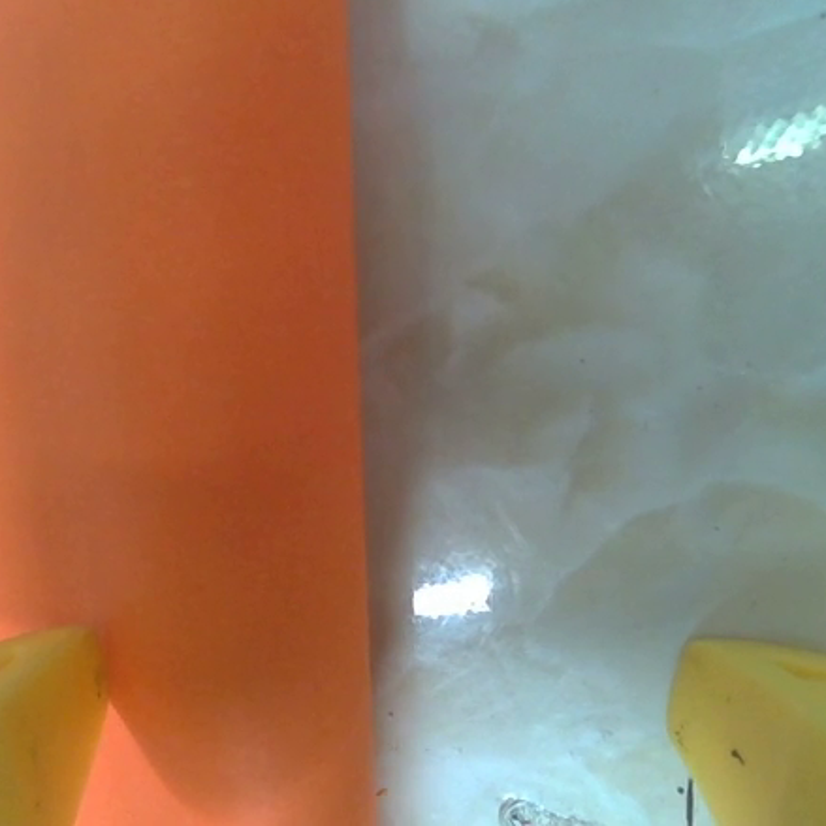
Operator: Approach-axis distance from fingertips to the paper @ 76,300, please. Measure in centimetres. Digits only.
Robot: 1.5
Operator: Which way, and how far, should the hand shift sideways to be centered on the paper @ 76,300? Measure in centimetres.
Robot: left: 3.9
Operator: In the gripper frame, how far must I translate up or down so I'm aligned with the paper @ 76,300? Measure in centimetres.
Robot: up: 4.3
